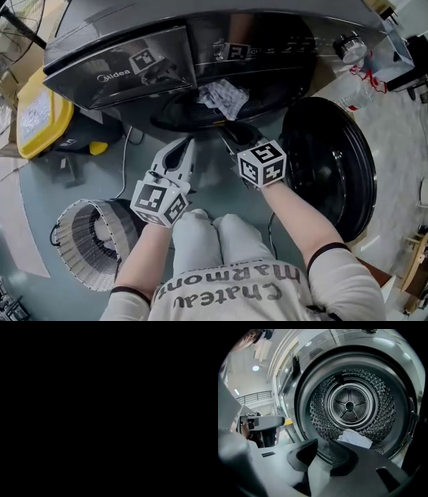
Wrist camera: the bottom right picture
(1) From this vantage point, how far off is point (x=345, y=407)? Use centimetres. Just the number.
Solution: 53.7
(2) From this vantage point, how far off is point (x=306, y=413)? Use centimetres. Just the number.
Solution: 22.2
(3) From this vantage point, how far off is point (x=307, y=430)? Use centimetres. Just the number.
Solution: 25.3
